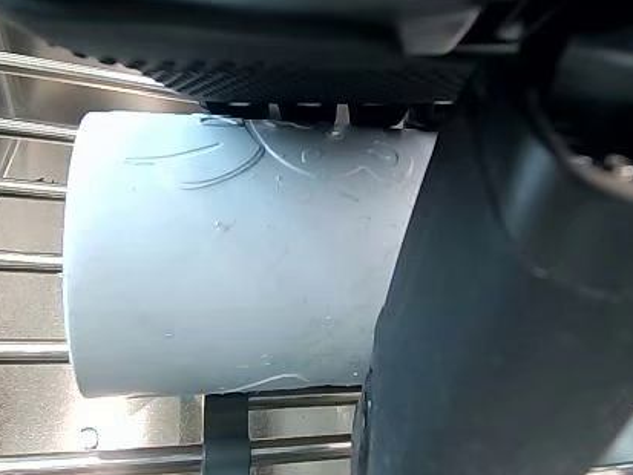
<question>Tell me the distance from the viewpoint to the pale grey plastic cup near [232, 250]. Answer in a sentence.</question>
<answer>In this image, the depth of the pale grey plastic cup near [232, 250] is roughly 8.5 cm.</answer>
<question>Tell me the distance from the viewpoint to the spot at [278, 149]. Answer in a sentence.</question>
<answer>In this image, the depth of the spot at [278, 149] is roughly 9.3 cm.</answer>
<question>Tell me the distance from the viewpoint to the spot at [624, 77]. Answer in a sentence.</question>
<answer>In this image, the depth of the spot at [624, 77] is roughly 4.3 cm.</answer>
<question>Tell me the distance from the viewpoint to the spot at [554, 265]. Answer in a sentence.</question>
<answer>In this image, the depth of the spot at [554, 265] is roughly 4.1 cm.</answer>
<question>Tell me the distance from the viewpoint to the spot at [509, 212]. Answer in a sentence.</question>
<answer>In this image, the depth of the spot at [509, 212] is roughly 4.1 cm.</answer>
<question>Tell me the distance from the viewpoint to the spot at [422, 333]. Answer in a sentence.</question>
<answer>In this image, the depth of the spot at [422, 333] is roughly 5.3 cm.</answer>
